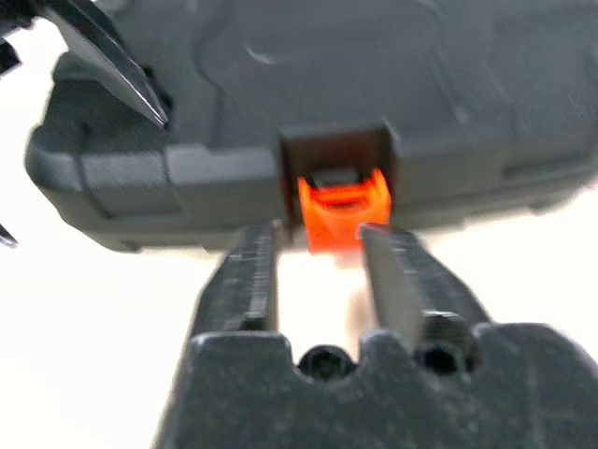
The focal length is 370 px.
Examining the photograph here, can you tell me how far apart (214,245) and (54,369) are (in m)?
0.079

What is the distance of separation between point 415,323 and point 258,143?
79 mm

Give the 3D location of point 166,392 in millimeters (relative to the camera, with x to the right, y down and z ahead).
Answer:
(-48, 62, 135)

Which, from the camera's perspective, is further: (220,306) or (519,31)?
(519,31)

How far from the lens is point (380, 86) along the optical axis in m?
0.134

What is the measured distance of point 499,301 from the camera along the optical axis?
0.465ft

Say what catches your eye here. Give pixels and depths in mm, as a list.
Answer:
- orange latch [343, 208]: 131 mm

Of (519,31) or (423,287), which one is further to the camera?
(519,31)

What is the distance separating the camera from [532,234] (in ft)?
0.515

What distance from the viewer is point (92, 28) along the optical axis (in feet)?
0.425

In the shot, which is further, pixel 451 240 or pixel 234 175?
pixel 451 240

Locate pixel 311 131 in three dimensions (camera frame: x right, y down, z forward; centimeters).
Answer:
(0.5, -3.1, 12.3)

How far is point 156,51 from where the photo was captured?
0.518 ft

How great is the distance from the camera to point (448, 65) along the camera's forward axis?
0.138 metres

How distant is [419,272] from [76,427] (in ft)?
0.443

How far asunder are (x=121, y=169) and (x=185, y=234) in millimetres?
33

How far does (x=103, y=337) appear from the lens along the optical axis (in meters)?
0.149

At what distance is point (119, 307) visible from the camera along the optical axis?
0.155 metres
